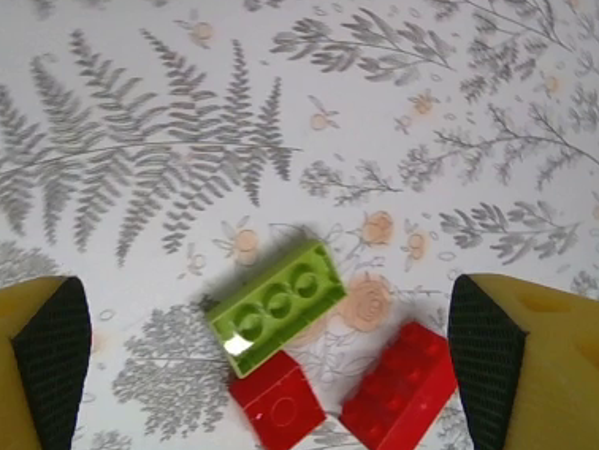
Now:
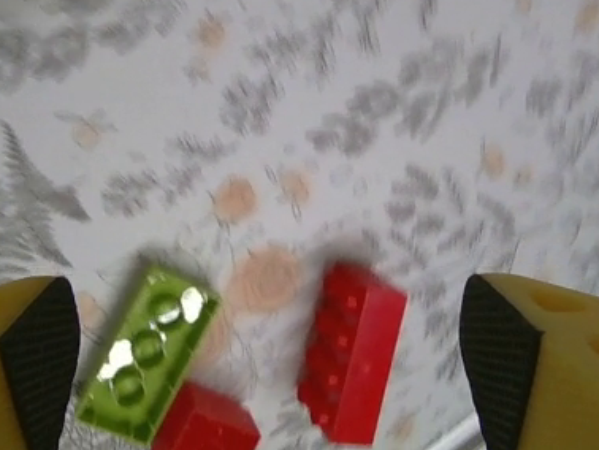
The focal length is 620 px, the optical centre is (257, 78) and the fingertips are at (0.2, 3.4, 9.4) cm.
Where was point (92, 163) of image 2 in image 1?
[311, 144]
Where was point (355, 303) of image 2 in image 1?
[434, 351]
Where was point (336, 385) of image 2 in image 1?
[395, 409]
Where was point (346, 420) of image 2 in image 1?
[391, 441]
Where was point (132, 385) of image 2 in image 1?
[251, 324]
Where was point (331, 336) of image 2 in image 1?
[402, 370]
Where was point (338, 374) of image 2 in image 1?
[400, 401]
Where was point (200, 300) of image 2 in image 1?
[330, 286]
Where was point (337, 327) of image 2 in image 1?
[413, 363]
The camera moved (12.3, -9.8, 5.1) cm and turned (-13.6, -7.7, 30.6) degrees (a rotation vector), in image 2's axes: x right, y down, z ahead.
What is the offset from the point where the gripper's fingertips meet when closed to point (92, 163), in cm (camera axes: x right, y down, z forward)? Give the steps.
Match in image 1: (311, 144)
Lens distortion: small
Corrected for the turn = (311, 144) rotated by (13.6, 7.7, -30.6) degrees = (382, -58)
Parallax in x = 382 − 92 = 290 px
Pixels from centre = 382 − 257 = 125 px
Depth = (focal length × move right − pixels from centre × move ahead) ÷ parallax = (620 × 12.3 − 125 × 5.1) ÷ 290 = (7626 − 637.5) ÷ 290 = 6988.5 ÷ 290 = 24.1 cm
Right of the camera = (x − centre x) × depth ÷ focal length = (92 − 257) × 24.1 ÷ 620 = -6.4 cm
Down from the camera = (y − centre y) × depth ÷ focal length = (163 − 78) × 24.1 ÷ 620 = 3.3 cm
From the fingertips = (right, down, depth) − fingertips = (-6.4, 3.3, 24.1) − (0.2, 3.4, 9.4) = (-6.6, -0.1, 14.7) cm
Would closing now pinch that exact spot? no
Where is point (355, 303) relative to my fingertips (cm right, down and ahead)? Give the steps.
Match in image 1: (434, 351)
Lens distortion: small
Corrected for the turn = (434, 351) rotated by (13.6, 7.7, -30.6) degrees = (592, 59)
Parallax in y = 59 − 303 = -244 px
Pixels from centre = 59 − 78 = -19 px
Depth = (focal length × move down − pixels from centre × move ahead) ÷ parallax = (620 × (-9.8) − (-19) × 5.1) ÷ (-244) = (-6076 − (-96.9)) ÷ (-244) = -5979.1 ÷ (-244) = 24.5 cm
Right of the camera = (x − centre x) × depth ÷ focal length = (355 − 257) × 24.5 ÷ 620 = 3.9 cm
Down from the camera = (y − centre y) × depth ÷ focal length = (303 − 78) × 24.5 ÷ 620 = 8.9 cm
From the fingertips = (right, down, depth) − fingertips = (3.9, 8.9, 24.5) − (0.2, 3.4, 9.4) = (3.7, 5.5, 15.1) cm
Would closing now pinch that exact spot? no
